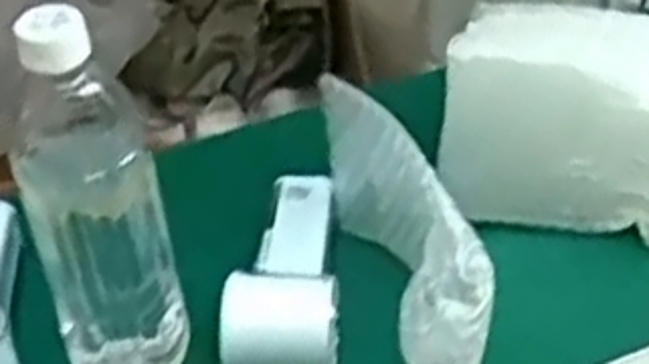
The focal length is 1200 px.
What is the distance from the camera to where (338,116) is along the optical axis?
686mm

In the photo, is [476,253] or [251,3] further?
[251,3]

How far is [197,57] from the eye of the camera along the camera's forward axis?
1569 millimetres

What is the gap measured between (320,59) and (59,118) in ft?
3.713

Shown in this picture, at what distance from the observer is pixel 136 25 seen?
1.433m

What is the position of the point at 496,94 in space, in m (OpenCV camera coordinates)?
(0.095, -0.049, 0.664)

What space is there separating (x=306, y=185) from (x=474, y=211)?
4.13 inches

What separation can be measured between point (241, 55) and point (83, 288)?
105.9 centimetres

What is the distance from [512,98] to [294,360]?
187mm

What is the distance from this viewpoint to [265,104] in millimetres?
1708

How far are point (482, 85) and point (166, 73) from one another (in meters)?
1.025

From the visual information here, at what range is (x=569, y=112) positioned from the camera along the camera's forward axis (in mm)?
660

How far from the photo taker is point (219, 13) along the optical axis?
1669 millimetres

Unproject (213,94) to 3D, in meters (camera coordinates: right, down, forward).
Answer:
(-0.147, -0.116, 1.618)

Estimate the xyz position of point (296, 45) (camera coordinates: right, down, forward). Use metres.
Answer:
(-0.039, -0.189, 1.689)

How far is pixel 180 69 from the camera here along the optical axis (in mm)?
1592

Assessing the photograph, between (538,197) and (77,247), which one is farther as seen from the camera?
(538,197)

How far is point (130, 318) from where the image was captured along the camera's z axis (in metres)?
0.628

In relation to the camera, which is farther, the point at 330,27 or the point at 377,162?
the point at 330,27

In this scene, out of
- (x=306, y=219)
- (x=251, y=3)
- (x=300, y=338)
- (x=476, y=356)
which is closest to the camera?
(x=476, y=356)

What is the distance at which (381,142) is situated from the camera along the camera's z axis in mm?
667

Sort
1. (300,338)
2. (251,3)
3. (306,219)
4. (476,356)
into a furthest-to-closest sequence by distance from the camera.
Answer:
(251,3), (306,219), (300,338), (476,356)

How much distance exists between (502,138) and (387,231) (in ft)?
0.299
